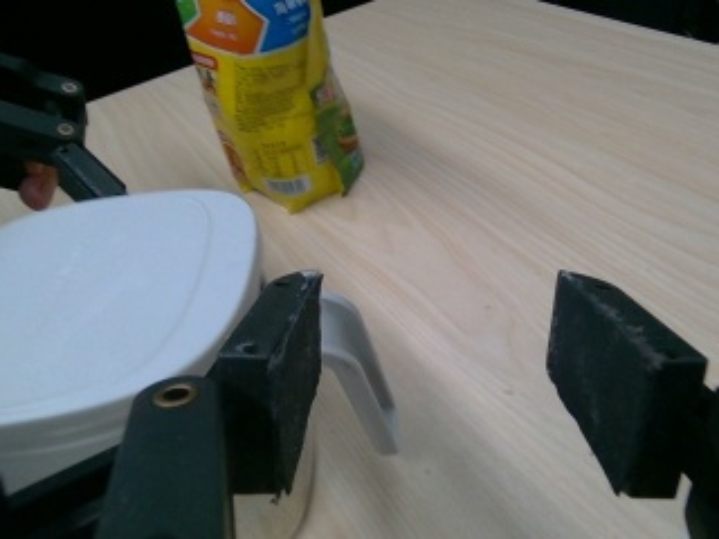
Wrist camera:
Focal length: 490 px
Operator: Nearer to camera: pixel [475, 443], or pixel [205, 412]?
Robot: pixel [205, 412]
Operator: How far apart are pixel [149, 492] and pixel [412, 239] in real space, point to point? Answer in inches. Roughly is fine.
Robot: about 10 inches
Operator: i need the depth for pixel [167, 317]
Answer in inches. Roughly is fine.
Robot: about 4 inches
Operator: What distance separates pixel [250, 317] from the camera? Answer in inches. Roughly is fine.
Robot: about 3 inches
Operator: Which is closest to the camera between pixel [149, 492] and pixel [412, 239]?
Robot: pixel [149, 492]
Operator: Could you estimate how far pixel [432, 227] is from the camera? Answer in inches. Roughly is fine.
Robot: about 12 inches
